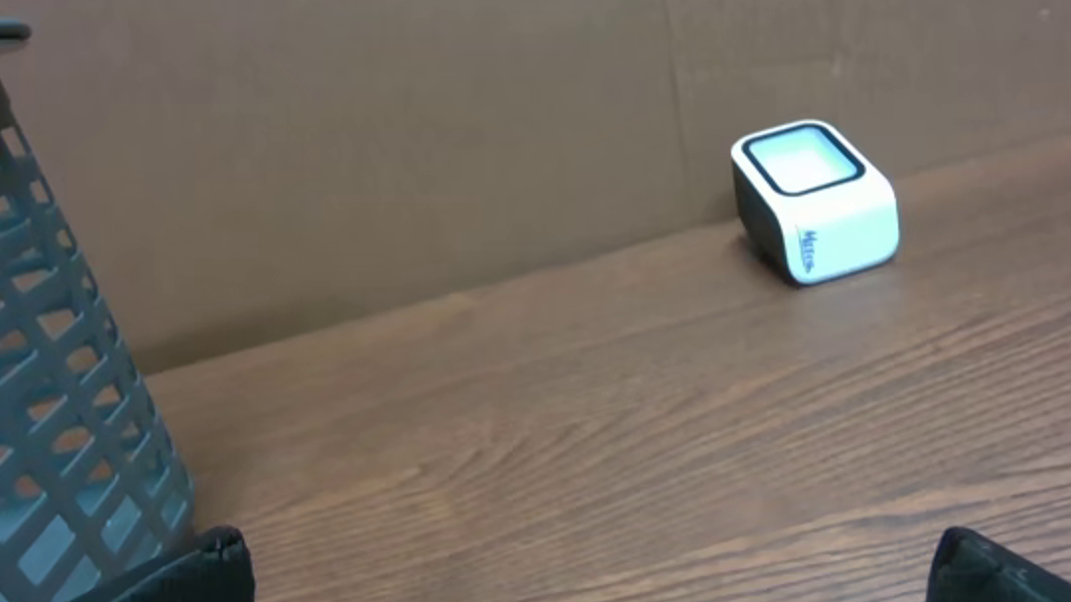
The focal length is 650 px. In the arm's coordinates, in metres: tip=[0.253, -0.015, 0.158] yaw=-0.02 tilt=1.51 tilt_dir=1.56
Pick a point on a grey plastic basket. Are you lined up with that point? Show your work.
Grey plastic basket: pixel (20, 374)
Where the gripper would land if it went straight down: below the picture
Error right in the picture ≈ -0.228 m
Error up in the picture ≈ 0.146 m
Picture right, in the arm's axes = (cos(yaw), sin(yaw)) = (cos(-0.02), sin(-0.02)) = (1.000, -0.020)
Picture up, in the arm's axes = (-sin(yaw), cos(yaw)) = (0.020, 1.000)
Move = error right · picture right + error up · picture up = -0.228 · (1.000, -0.020) + 0.146 · (0.020, 1.000) = (-0.225, 0.151) m
New position = tip + move = (0.253, -0.015) + (-0.225, 0.151) = (0.028, 0.136) m
Distance to move = √((-0.225)² + 0.151²) = 0.271 m
Lined up (within 0.02 m)? 0.271 ≥ 0.02, so no
